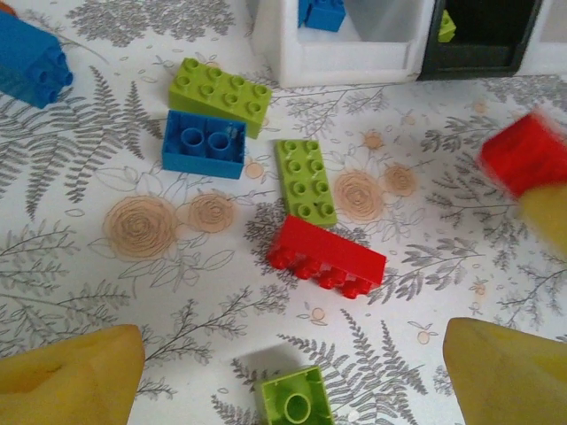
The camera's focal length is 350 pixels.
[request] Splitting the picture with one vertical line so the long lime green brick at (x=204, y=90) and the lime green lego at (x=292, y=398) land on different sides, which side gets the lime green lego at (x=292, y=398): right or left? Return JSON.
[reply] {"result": "right"}
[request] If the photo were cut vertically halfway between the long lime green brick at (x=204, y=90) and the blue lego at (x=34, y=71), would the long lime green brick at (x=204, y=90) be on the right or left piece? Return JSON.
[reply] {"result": "right"}
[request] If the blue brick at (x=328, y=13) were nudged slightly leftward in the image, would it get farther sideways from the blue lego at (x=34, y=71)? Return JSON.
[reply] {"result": "no"}
